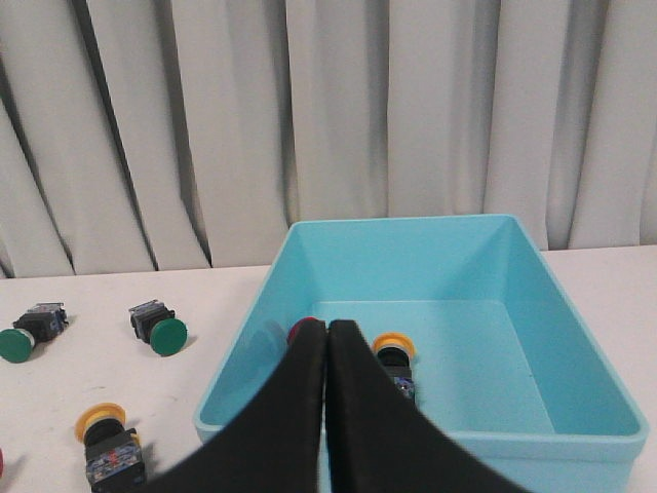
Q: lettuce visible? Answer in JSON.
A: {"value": false}
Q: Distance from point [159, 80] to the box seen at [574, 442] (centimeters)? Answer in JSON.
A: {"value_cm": 55.1}
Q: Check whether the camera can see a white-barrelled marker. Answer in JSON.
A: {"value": false}
